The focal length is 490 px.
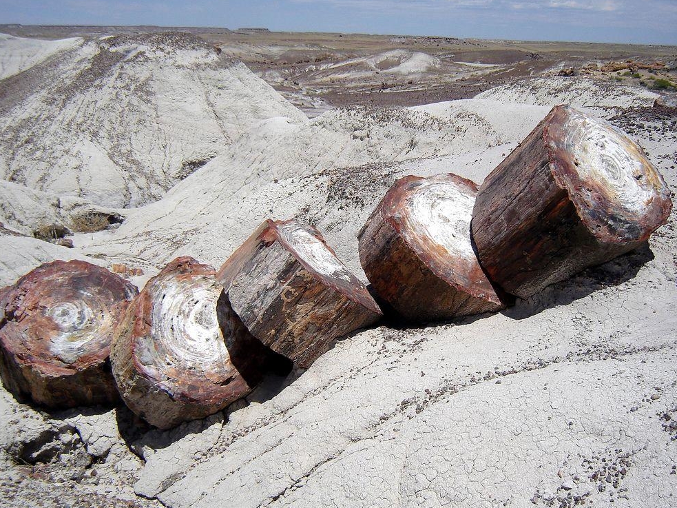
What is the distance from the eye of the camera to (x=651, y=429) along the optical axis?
2762 millimetres

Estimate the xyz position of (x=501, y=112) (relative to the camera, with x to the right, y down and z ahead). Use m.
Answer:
(3.42, -2.98, 10.30)

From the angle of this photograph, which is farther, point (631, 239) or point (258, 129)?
point (258, 129)

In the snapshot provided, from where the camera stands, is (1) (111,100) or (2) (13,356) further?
(1) (111,100)

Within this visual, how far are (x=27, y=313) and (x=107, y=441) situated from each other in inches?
55.6

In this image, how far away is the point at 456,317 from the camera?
14.0 feet

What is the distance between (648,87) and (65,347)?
18314 millimetres

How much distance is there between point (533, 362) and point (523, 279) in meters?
0.75

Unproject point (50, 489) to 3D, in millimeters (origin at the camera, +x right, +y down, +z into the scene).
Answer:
(-2289, 1868, 3905)

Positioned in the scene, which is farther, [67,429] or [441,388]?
[67,429]

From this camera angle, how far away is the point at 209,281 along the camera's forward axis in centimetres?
462

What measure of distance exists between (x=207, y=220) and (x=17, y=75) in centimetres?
1302

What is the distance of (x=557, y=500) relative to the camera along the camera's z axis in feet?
8.48

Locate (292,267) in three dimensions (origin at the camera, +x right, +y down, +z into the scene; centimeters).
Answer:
(-35, 10, 377)

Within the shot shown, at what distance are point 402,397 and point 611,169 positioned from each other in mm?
2535

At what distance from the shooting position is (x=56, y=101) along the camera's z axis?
598 inches

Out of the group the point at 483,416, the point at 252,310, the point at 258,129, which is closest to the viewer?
the point at 483,416

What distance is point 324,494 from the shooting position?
3.17 m

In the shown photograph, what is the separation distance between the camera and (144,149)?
14018mm

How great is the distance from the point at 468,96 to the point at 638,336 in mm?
23560

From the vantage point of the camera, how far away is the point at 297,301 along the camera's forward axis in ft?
12.5

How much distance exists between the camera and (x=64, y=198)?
35.7 feet

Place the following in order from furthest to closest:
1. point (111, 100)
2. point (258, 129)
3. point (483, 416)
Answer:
1. point (111, 100)
2. point (258, 129)
3. point (483, 416)
